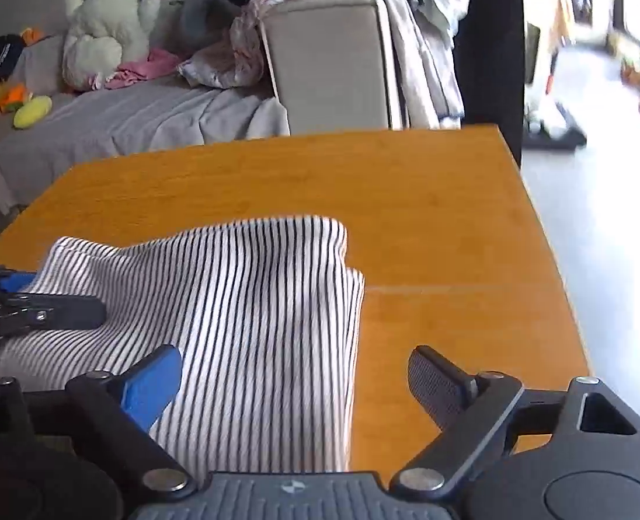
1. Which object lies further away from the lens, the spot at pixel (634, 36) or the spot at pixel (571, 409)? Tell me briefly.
The spot at pixel (634, 36) is more distant.
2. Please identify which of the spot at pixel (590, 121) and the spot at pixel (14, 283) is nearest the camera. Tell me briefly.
The spot at pixel (14, 283) is nearer.
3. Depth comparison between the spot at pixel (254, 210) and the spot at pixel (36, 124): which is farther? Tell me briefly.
The spot at pixel (36, 124) sits farther back.
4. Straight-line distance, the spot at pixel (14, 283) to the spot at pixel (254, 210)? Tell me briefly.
Estimated: 0.21 m.
